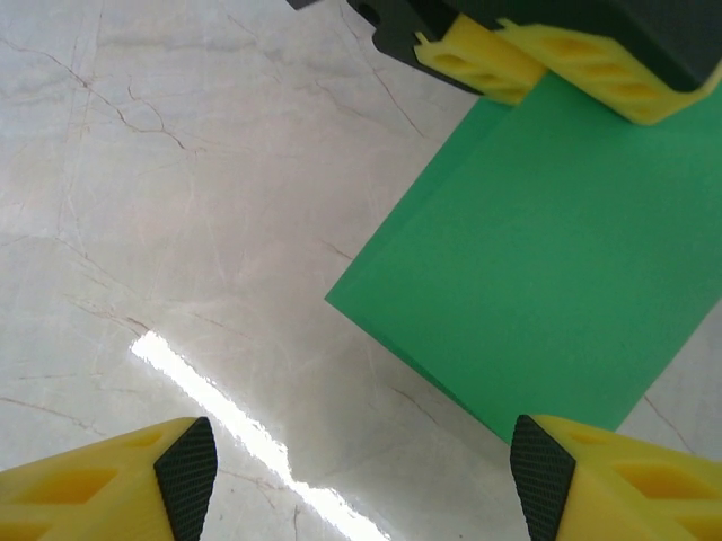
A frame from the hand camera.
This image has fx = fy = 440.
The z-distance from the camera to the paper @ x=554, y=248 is 110 mm.
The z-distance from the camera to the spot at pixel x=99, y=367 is 158 mm.
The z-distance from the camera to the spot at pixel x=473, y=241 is 107 mm.
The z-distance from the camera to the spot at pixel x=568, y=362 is 116 mm.
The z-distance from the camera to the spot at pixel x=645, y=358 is 123 mm.
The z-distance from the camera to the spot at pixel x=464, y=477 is 137 mm.
